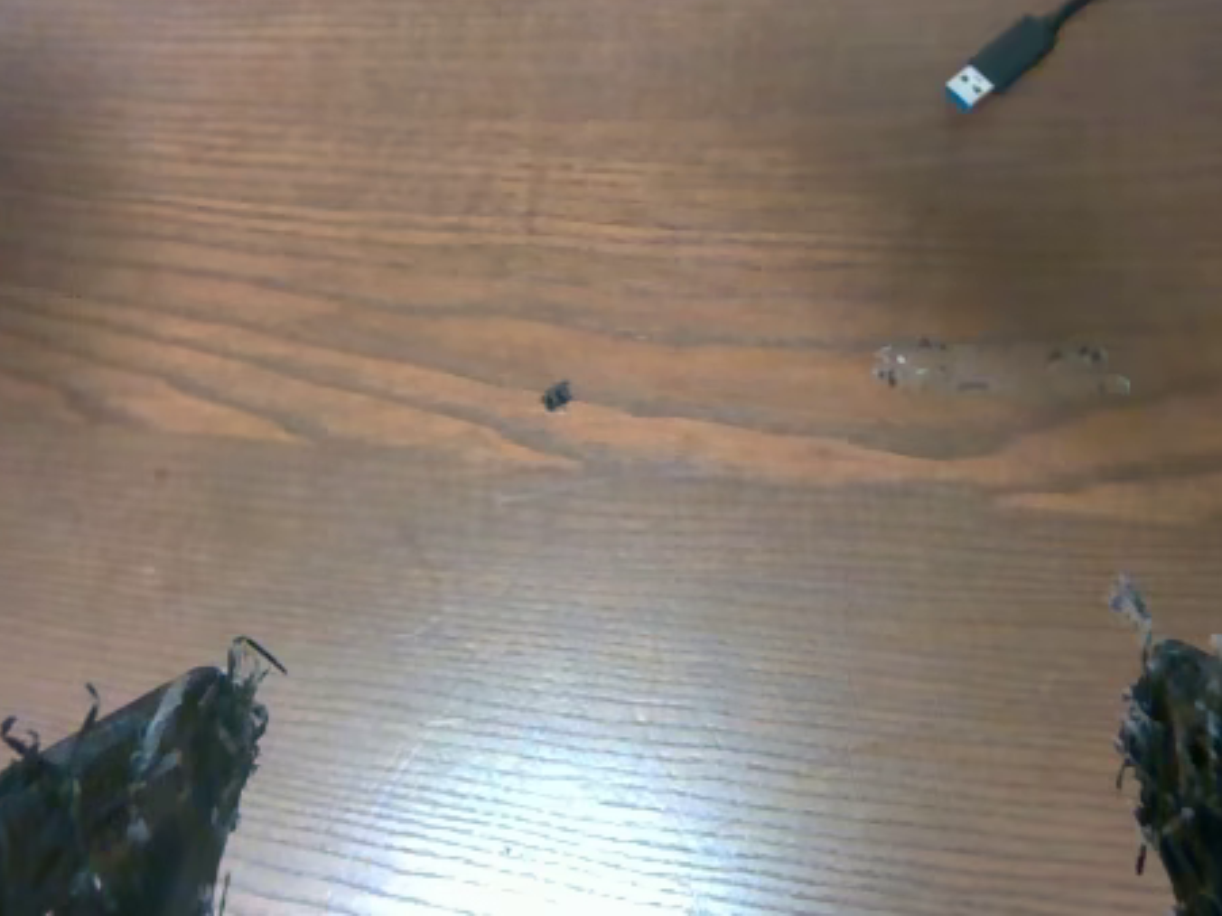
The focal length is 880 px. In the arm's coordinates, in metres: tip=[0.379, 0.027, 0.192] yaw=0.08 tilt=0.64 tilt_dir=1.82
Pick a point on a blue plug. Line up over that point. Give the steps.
Blue plug: at (995, 74)
Spot straight below the gripper: (747, 651)
Offset right in the image ≈ 0.088 m
Offset up in the image ≈ 0.192 m
Image right, in the arm's axes = (cos(yaw), sin(yaw)) = (cos(0.08), sin(0.08)) = (0.997, 0.080)
Image up, in the arm's axes = (-sin(yaw), cos(yaw)) = (-0.080, 0.997)
Move = offset right × image right + offset up × image up = 0.088 × (0.997, 0.080) + 0.192 × (-0.080, 0.997) = (0.072, 0.198) m
Target = tip + move = (0.379, 0.027) + (0.072, 0.198) = (0.451, 0.225) m
Length of the move = √(0.072² + 0.198²) = 0.211 m
Lined up before moving (within 0.02 m)? 0.211 ≥ 0.02, so no
